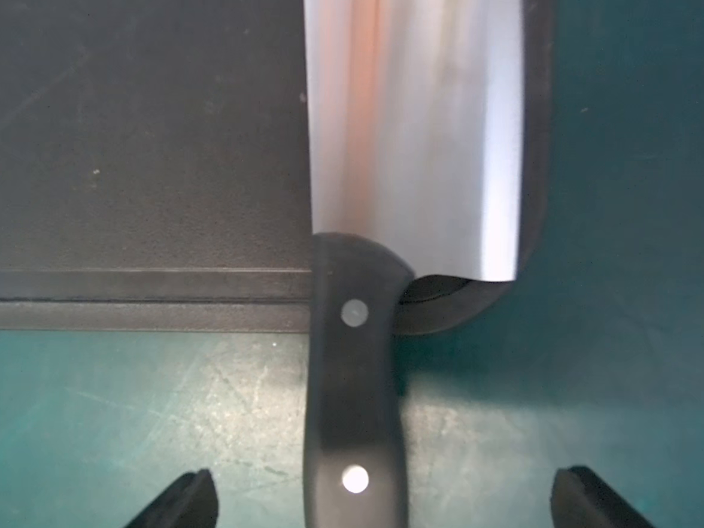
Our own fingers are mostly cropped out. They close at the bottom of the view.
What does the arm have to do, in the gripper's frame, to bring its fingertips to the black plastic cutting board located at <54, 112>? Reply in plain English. 11.5 cm left, 7.5 cm up and 8.4 cm forward to reach the black plastic cutting board.
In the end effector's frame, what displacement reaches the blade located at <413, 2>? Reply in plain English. 0.7 cm right, 10.5 cm up and 8.8 cm forward from the fingertips.
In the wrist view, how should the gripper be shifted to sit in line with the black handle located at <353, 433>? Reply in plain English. I'd say 1.1 cm left and 0.1 cm up.
